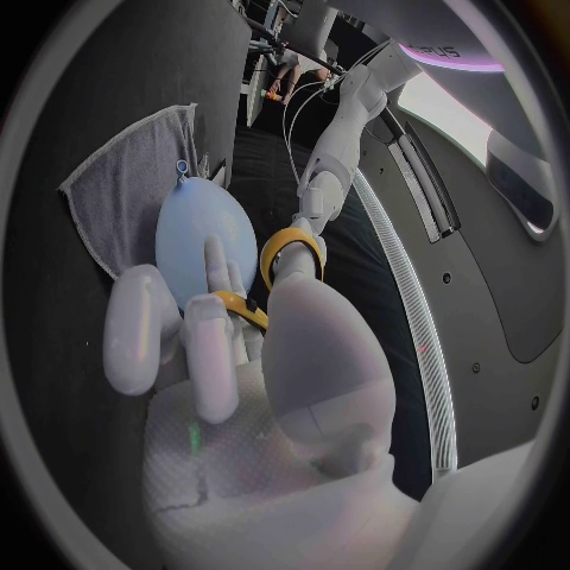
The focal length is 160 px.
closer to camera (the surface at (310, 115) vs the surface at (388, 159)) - The surface at (388, 159).
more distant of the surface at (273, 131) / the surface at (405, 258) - The surface at (273, 131).
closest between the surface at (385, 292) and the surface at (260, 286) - The surface at (260, 286).
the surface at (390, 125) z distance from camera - 0.44 m.
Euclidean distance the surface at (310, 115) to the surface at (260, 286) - 2.62 m.
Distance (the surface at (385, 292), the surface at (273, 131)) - 2.61 m.
